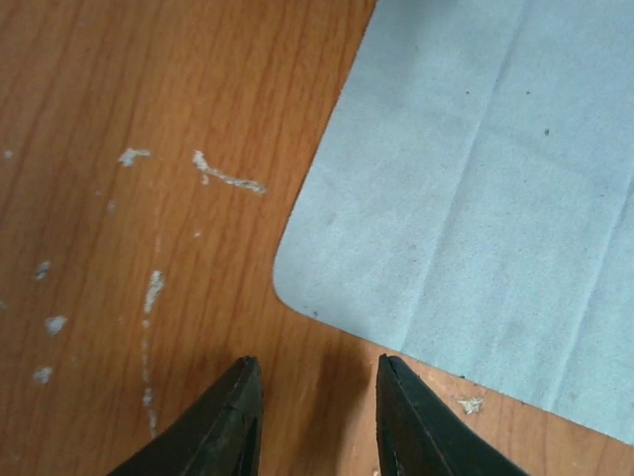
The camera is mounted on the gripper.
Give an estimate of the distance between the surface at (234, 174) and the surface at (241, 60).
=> Just about 30 mm.
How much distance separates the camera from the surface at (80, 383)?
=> The surface at (80, 383) sits about 95 mm away.
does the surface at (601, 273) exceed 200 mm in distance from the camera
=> No
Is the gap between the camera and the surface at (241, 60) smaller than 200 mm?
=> Yes
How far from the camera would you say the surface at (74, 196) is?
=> Depth: 96 mm.
